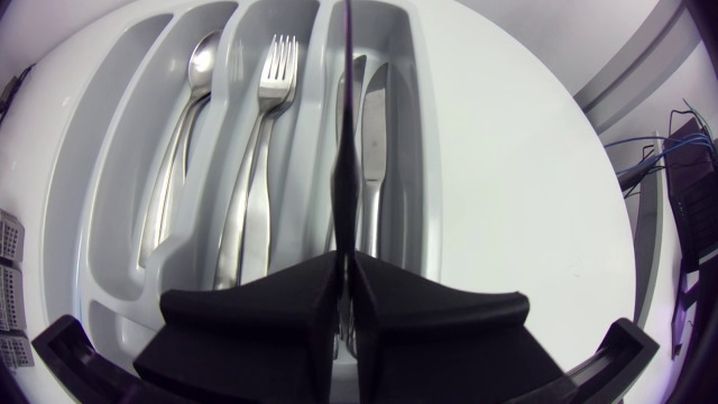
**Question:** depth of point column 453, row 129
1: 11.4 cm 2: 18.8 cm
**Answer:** 2

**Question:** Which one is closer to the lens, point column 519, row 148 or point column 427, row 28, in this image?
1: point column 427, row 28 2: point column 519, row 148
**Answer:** 2

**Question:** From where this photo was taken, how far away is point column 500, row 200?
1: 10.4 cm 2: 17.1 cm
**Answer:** 2

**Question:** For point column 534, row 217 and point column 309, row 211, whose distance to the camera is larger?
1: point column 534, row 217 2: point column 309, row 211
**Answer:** 1

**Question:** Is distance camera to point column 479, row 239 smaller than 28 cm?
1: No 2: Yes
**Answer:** 2

